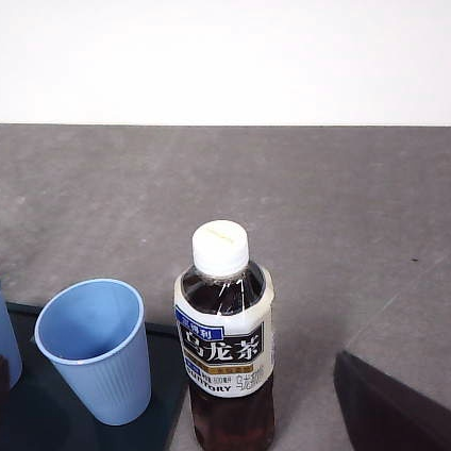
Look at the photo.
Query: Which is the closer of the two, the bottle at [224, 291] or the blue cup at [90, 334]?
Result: bottle
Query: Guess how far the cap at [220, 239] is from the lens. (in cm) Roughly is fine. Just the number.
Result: 26
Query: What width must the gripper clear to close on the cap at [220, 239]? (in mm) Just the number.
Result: 30
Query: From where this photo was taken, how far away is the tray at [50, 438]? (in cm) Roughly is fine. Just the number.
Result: 41
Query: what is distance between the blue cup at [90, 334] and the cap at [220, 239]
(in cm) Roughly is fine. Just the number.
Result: 19
